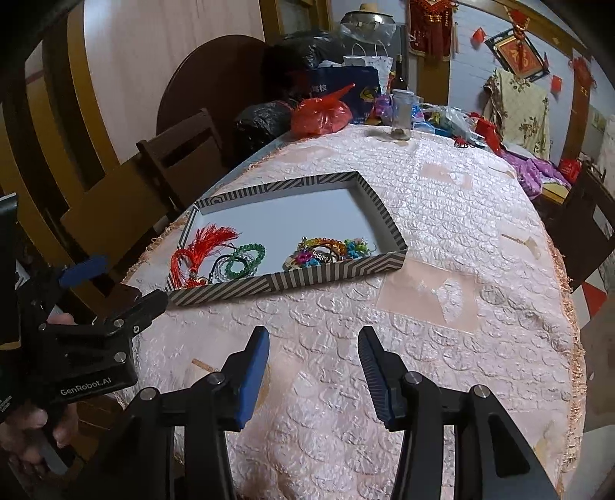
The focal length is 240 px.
How far from the camera would you say the surface at 510,259 is (centimeters)?
Answer:
29.9 centimeters
Estimate the camera's range to the surface at 401,319. (Unit: centimeters)
Answer:
26.2 centimeters
Is the surface at 341,468 at a shallower depth than the surface at 175,329? Return a boolean.
Answer:
true
Report the point-to-point distance between the surface at 175,329 and the surface at 341,468. (Unit: centimeters)
Answer:
26.5 centimeters
whats closer to the camera the surface at 173,407 or the surface at 221,161
Answer:
the surface at 173,407
If I'm looking through this camera, how far away is the surface at 398,364 (centimeters)?
Answer:
8.5 centimeters
Distance, the surface at 401,319 to the surface at 173,407 (centimeters)?
Answer:
25.3 centimeters
